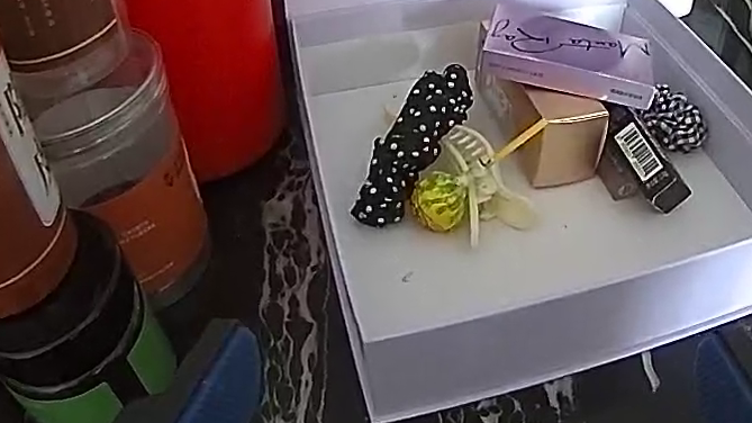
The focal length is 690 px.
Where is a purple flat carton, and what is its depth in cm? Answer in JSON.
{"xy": [569, 56], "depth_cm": 34.6}
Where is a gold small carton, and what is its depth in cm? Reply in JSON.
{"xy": [556, 143], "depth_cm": 34.0}
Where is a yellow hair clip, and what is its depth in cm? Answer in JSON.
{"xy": [463, 187], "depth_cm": 32.5}
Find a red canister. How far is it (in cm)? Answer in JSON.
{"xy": [193, 12], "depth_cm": 29.4}
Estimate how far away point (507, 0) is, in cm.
41.6
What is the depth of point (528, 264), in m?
0.322
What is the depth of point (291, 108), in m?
0.409
